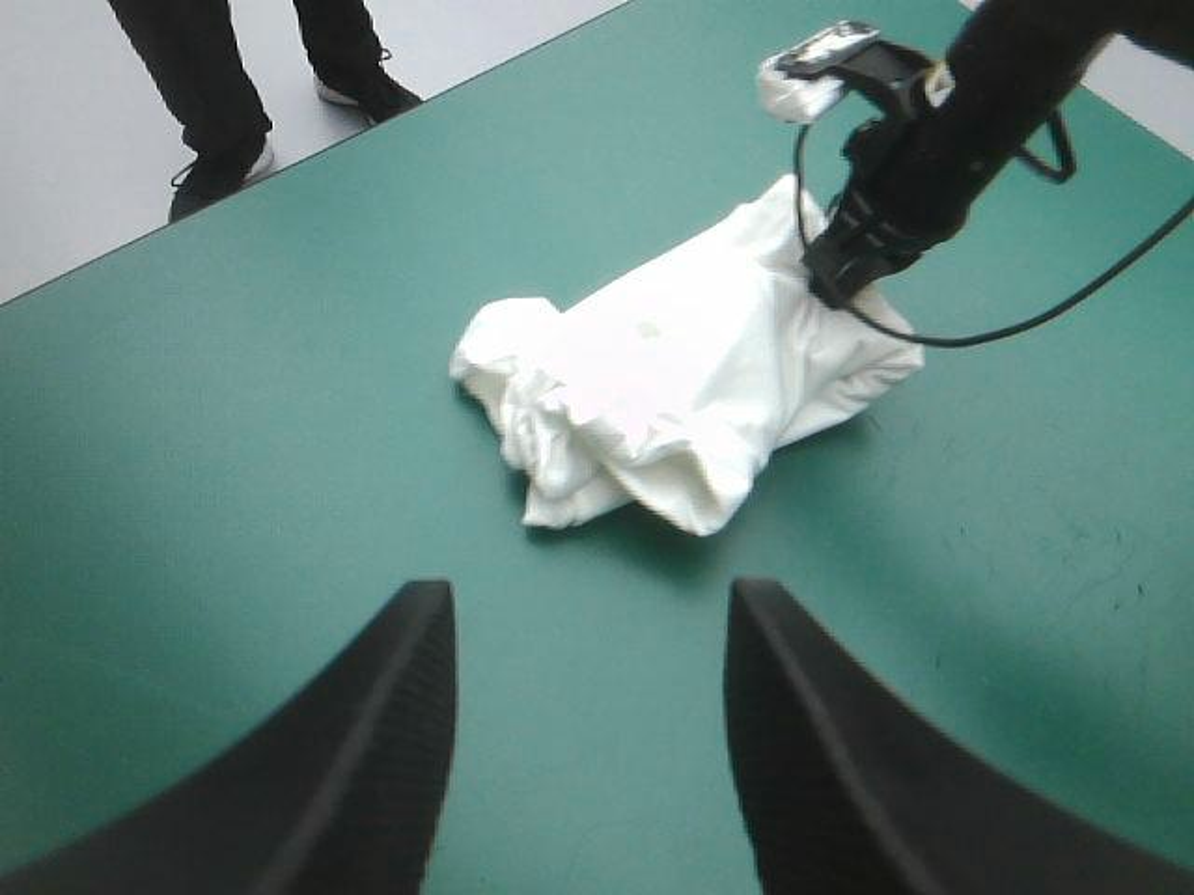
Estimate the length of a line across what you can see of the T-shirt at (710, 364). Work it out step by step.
True size ≈ 20.3 cm
Edge pixels: (507, 465), (827, 308)
Size in the image = √((827 − 507)² + (465 − 308)²) = 356 px
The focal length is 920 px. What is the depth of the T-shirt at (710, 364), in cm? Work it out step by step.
Distance from the camera = focal length × true size ÷ size in the image = 920 × 20.3 ÷ 356 = 52.5 cm
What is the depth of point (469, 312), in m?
0.604
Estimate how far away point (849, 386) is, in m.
0.541
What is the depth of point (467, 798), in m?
0.451
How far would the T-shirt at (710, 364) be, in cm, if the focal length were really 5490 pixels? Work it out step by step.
Distance from the camera = focal length × true size ÷ size in the image = 5490 × 20.3 ÷ 356 = 313.1 cm
